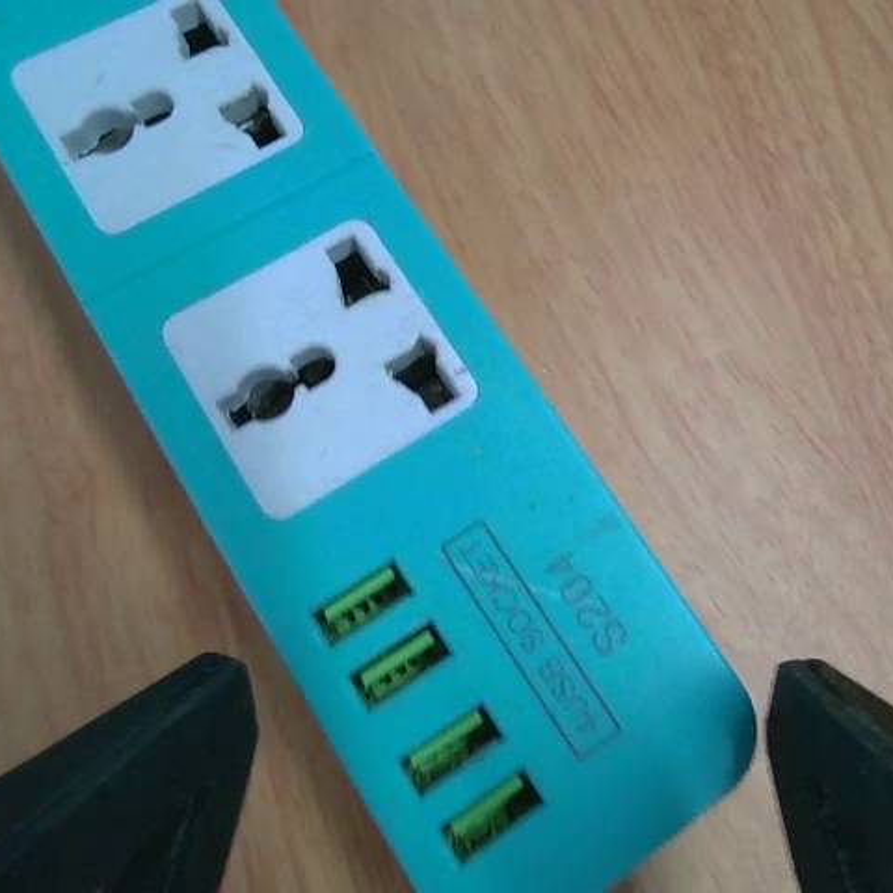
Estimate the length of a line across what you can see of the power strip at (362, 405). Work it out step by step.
Actual span ≈ 4.8 cm
Endpoints: (194, 502), (497, 328)
Span in the image = √((497 - 194)² + (502 - 328)²) = 349 px
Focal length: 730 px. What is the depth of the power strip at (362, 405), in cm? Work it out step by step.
Depth = focal length · actual span / span in the image = 730 · 4.8 / 349 = 10.0 cm
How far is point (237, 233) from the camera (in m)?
0.11
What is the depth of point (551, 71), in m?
0.15
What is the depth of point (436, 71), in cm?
15.0
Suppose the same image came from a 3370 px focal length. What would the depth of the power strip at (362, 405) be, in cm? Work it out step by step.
Depth = focal length · actual span / span in the image = 3370 · 4.8 / 349 = 46.3 cm
